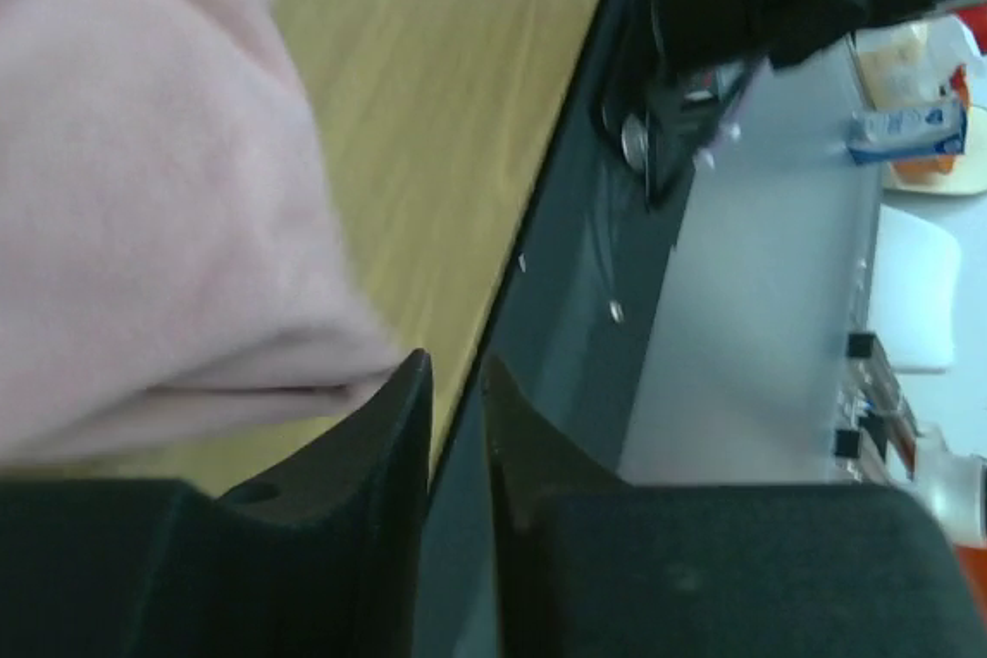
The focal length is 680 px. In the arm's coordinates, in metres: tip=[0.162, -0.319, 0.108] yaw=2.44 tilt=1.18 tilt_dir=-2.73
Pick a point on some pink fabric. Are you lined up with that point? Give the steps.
Pink fabric: at (138, 281)
Going straight down, the gripper lands at: (263, 361)
Error right in the image ≈ -0.034 m
Error up in the image ≈ 0.023 m
Image right, in the arm's axes = (cos(yaw), sin(yaw)) = (cos(2.44), sin(2.44)) = (-0.764, 0.645)
Image up, in the arm's axes = (-sin(yaw), cos(yaw)) = (-0.645, -0.764)
Move = error right × image right + error up × image up = -0.034 × (-0.764, 0.645) + 0.023 × (-0.645, -0.764) = (0.011, -0.040) m
Target = tip + move = (0.162, -0.319) + (0.011, -0.040) = (0.173, -0.359) m
Length of the move = √(0.011² + (-0.040)²) = 0.041 m
Lined up (within 0.02 m)? 0.041 ≥ 0.02, so no
